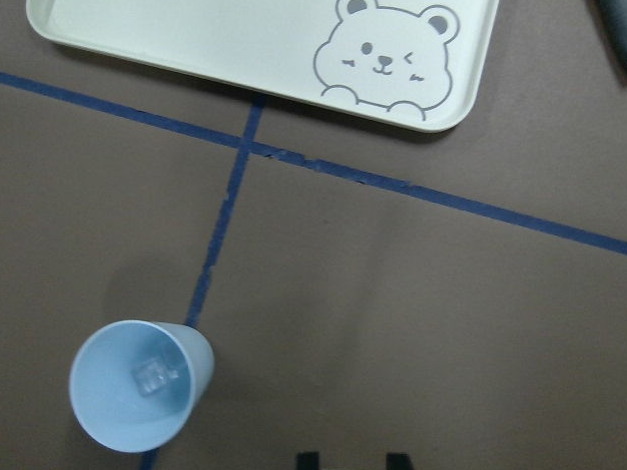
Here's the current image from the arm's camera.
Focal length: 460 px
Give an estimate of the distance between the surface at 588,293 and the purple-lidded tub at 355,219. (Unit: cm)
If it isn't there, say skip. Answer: skip
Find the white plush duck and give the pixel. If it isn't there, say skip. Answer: skip
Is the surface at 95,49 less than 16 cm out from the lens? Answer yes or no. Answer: no
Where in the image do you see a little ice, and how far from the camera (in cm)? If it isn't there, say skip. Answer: 154,374, 34.9 cm
